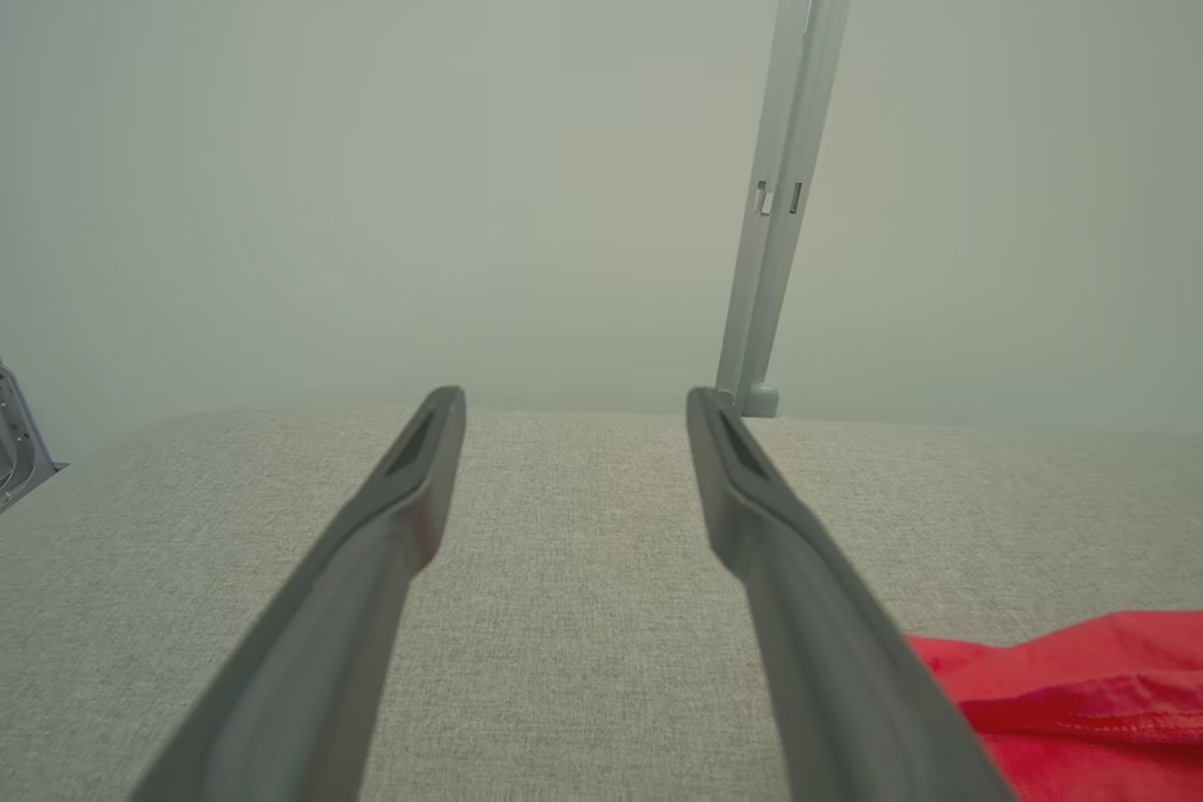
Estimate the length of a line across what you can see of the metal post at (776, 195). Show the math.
Actual span ≈ 7.0 cm
Endpoints: (747, 190), (806, 201)
Span in pixels = √((806 − 747)² + (201 − 190)²) = 60 px
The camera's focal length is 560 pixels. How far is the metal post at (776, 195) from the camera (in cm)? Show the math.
Distance from the camera = focal length × actual span / span in pixels = 560 × 7.0 / 60 = 65.3 cm
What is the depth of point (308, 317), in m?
0.686
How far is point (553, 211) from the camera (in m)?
0.629
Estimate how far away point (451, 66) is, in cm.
56.5
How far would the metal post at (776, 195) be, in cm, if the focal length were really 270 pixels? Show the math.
Distance from the camera = focal length × actual span / span in pixels = 270 × 7.0 / 60 = 31.5 cm
